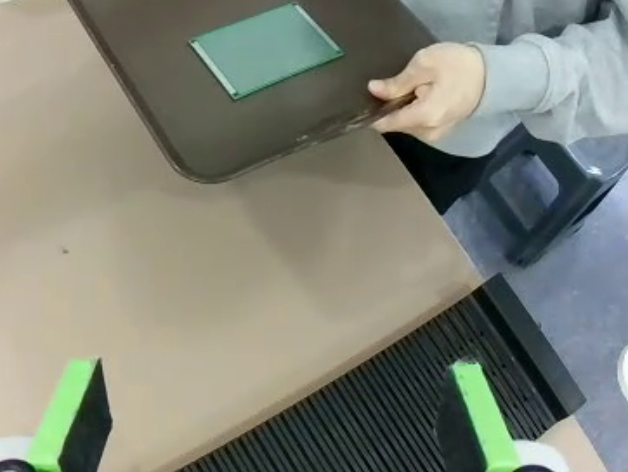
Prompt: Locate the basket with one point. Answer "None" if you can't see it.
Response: None

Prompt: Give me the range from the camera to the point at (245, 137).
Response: 0.509 meters

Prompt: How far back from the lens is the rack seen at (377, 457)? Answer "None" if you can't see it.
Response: 0.605 meters

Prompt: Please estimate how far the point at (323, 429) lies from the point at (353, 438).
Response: 0.031 meters

